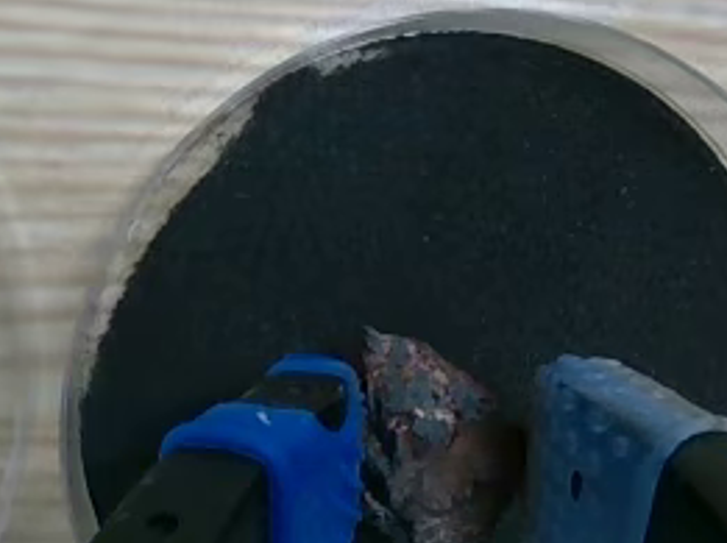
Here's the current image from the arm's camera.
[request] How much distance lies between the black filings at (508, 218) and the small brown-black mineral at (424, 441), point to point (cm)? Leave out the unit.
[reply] 3.3
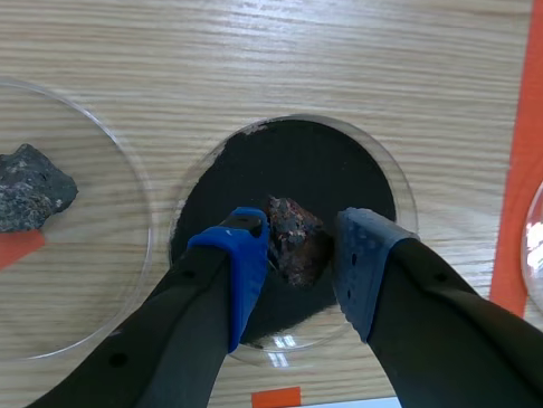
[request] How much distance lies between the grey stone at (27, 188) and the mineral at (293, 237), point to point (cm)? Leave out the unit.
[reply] 8.1
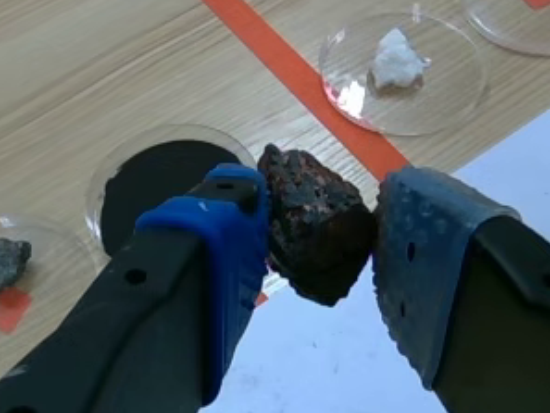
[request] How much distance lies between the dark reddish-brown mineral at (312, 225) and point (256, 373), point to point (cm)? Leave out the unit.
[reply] 18.8
